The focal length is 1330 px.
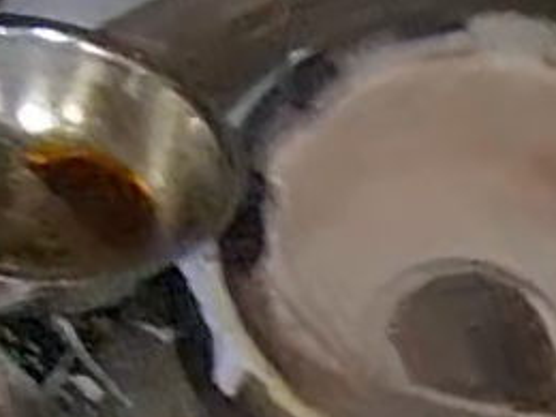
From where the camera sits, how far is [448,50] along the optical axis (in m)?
0.931

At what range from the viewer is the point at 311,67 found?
929 mm

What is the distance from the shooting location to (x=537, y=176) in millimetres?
971

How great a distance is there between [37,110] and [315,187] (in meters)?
0.220

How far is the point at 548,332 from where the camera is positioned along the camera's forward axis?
0.983 metres

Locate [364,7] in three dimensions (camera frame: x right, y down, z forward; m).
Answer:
(0.073, -0.169, 1.109)

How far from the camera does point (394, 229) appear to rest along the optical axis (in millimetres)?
1026

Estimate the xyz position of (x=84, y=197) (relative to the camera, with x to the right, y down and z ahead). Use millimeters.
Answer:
(-126, -7, 871)

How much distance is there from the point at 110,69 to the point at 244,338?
0.696ft

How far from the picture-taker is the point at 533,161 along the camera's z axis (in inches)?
37.85

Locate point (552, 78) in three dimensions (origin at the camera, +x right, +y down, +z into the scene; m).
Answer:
(0.192, -0.091, 0.921)

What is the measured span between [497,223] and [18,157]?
0.365m

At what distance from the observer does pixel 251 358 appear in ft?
2.665

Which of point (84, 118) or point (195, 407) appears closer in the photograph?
point (195, 407)

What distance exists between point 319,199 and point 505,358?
7.22 inches

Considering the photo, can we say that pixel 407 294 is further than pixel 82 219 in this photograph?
Yes

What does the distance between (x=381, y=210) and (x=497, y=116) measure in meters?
0.126

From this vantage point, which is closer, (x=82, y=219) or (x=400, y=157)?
(x=82, y=219)

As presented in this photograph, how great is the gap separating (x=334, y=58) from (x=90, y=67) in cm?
16.8

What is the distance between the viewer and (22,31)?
89.6 cm

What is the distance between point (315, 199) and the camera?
1.011m
